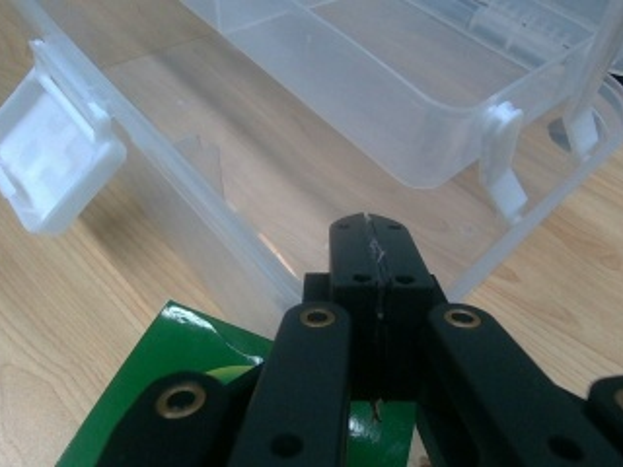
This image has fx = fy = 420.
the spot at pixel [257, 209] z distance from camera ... 25.9 centimetres
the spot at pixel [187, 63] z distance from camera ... 34.3 centimetres
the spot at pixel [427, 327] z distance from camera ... 7.4 centimetres
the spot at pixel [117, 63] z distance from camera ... 33.6 centimetres
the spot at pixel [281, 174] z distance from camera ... 27.8 centimetres
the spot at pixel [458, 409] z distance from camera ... 6.0 centimetres
